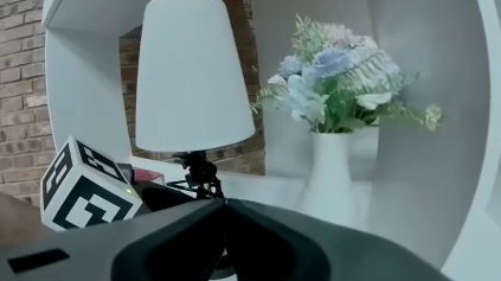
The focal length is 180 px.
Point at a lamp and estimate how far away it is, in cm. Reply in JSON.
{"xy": [192, 75], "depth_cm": 16.6}
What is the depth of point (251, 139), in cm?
89.7
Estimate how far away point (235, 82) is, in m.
0.187
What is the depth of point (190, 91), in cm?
16.5
